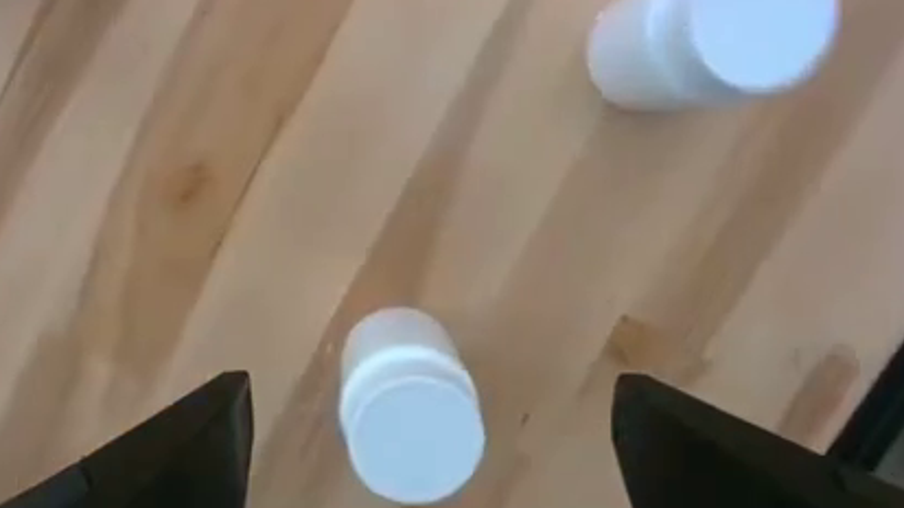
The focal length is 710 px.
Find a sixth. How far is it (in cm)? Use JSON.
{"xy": [412, 408], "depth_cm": 19.9}
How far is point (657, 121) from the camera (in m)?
0.275
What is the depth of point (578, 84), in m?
0.268
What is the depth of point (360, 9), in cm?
25.5
